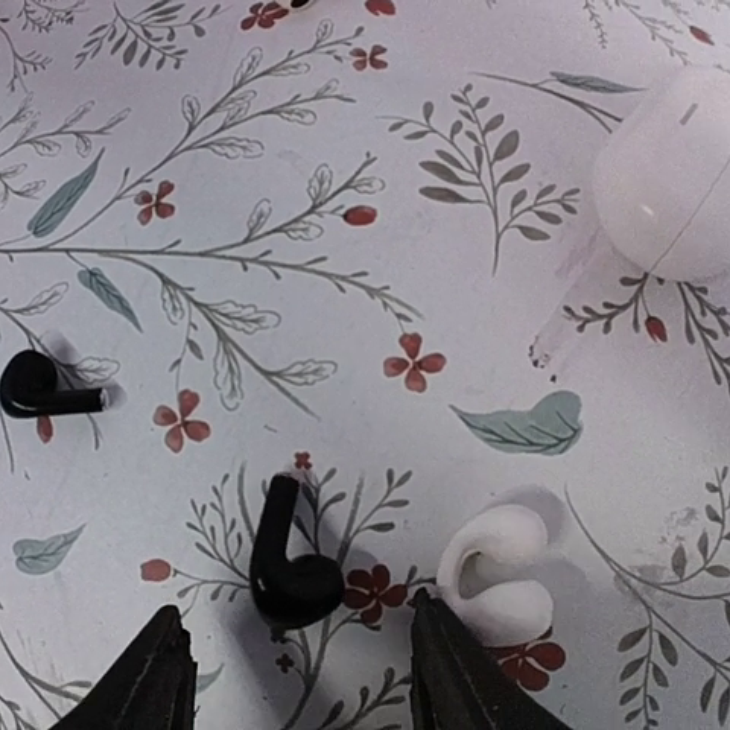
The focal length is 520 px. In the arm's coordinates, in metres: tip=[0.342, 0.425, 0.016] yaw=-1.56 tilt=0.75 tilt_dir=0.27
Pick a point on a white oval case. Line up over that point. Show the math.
White oval case: pixel (695, 169)
Spot straight below the gripper: (300, 627)
Offset right in the image ≈ 0.091 m
Offset up in the image ≈ 0.084 m
Image right, in the arm's axes = (cos(yaw), sin(yaw)) = (cos(-1.56), sin(-1.56)) = (0.011, -1.000)
Image up, in the arm's axes = (-sin(yaw), cos(yaw)) = (1.000, 0.011)
Move = offset right × image right + offset up × image up = 0.091 × (0.011, -1.000) + 0.084 × (1.000, 0.011) = (0.085, -0.090) m
Goal = tip + move = (0.342, 0.425) + (0.085, -0.090) = (0.427, 0.335) m
Distance to move = √(0.085² + (-0.090)²) = 0.124 m
Already lined up (within 0.02 m)? 0.124 ≥ 0.02, so no
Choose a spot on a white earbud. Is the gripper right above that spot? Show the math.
White earbud: pixel (498, 571)
Spot straight below the gripper: (300, 627)
Offset right in the image ≈ 0.039 m
Offset up in the image ≈ 0.009 m
Image right, in the arm's axes = (cos(yaw), sin(yaw)) = (cos(-1.56), sin(-1.56)) = (0.011, -1.000)
Image up, in the arm's axes = (-sin(yaw), cos(yaw)) = (1.000, 0.011)
Move = offset right × image right + offset up × image up = 0.039 × (0.011, -1.000) + 0.009 × (1.000, 0.011) = (0.009, -0.039) m
Goal = tip + move = (0.342, 0.425) + (0.009, -0.039) = (0.351, 0.386) m
Distance to move = √(0.009² + (-0.039)²) = 0.040 m
Lined up (within 0.02 m)? 0.040 ≥ 0.02, so no
